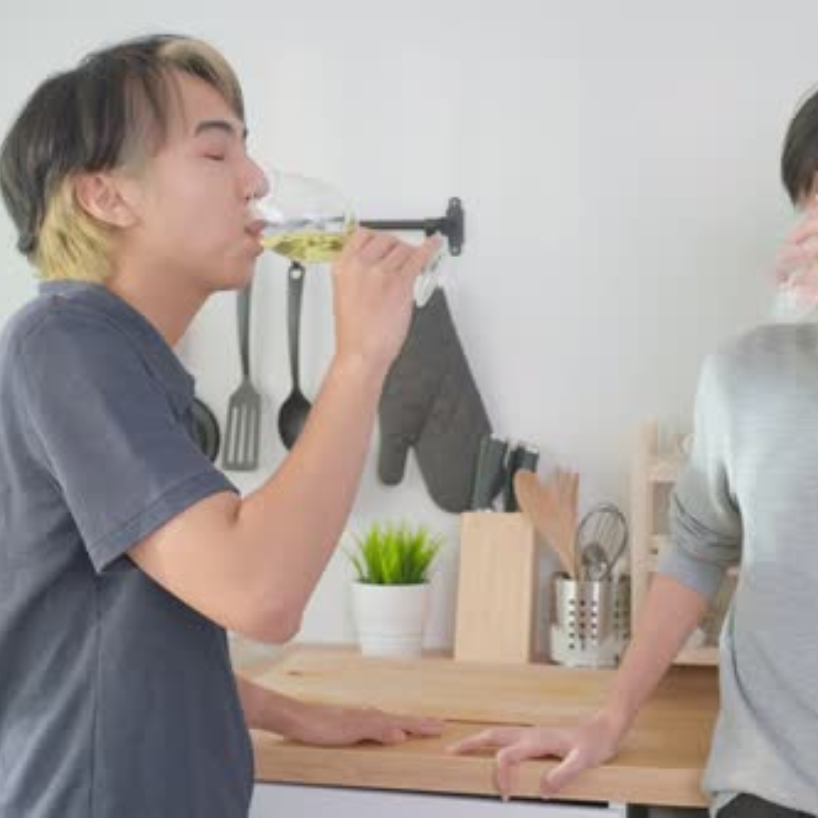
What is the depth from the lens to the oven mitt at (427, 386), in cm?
190.9
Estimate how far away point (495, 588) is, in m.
1.818
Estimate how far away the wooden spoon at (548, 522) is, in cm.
179.0
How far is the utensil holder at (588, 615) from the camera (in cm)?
174.7
